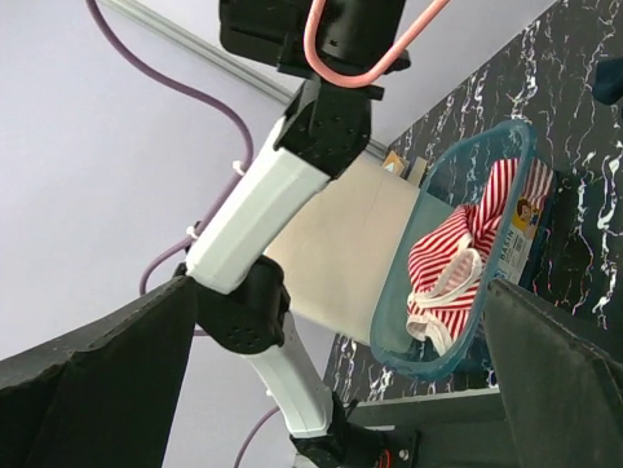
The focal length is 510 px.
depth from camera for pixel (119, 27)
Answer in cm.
Somewhere near 116.8 cm.
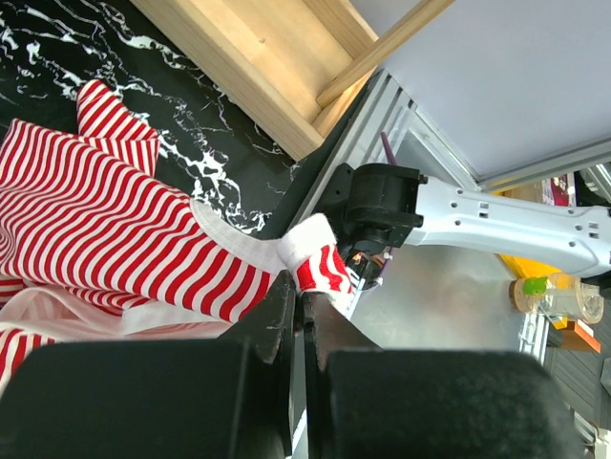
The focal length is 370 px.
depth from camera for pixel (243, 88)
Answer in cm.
Somewhere near 43.2 cm.
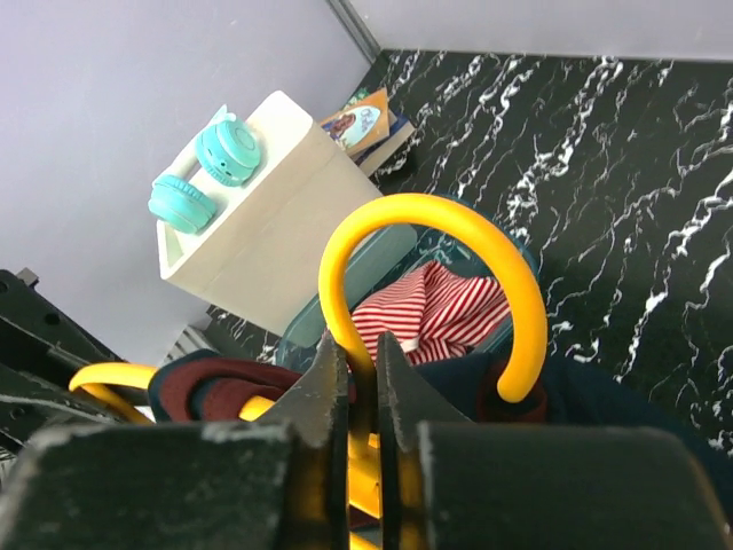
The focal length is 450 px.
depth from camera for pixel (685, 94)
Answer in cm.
Somewhere near 59.1 cm.
